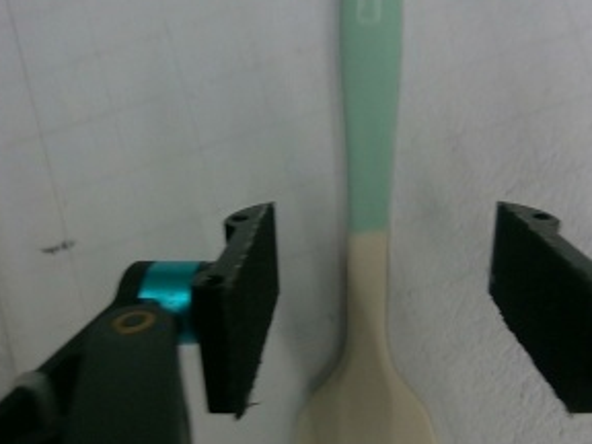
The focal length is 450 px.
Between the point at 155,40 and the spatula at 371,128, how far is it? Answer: 7.2 centimetres or so.
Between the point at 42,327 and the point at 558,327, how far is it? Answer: 13.8 centimetres or so.
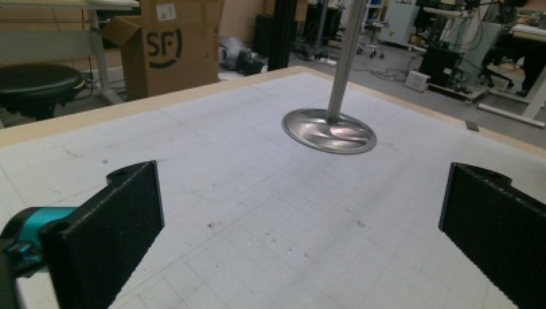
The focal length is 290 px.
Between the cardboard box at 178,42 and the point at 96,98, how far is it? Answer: 71.1 centimetres or so.
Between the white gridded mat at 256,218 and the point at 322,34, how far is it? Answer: 387.2 centimetres or so.
